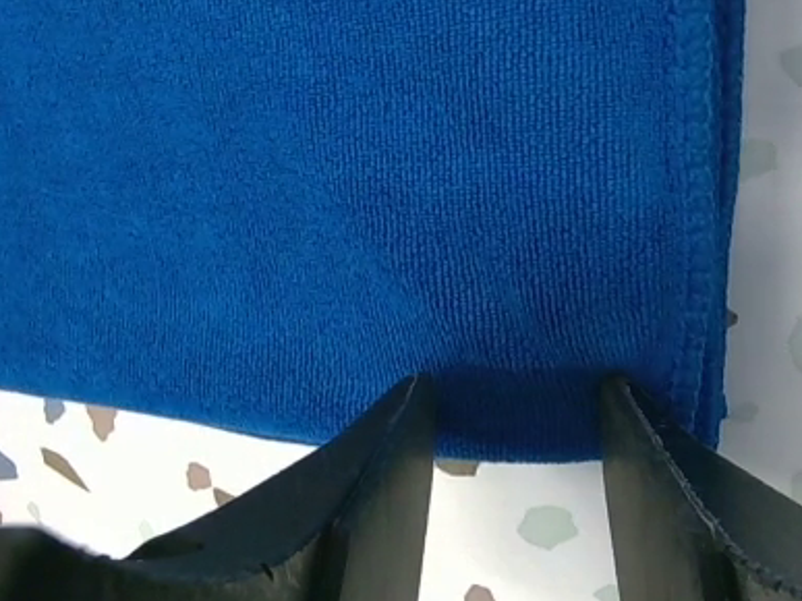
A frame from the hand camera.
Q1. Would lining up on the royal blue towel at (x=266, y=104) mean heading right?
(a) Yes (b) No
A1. b

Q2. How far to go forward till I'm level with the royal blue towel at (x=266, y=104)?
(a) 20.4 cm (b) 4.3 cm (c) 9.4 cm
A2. b

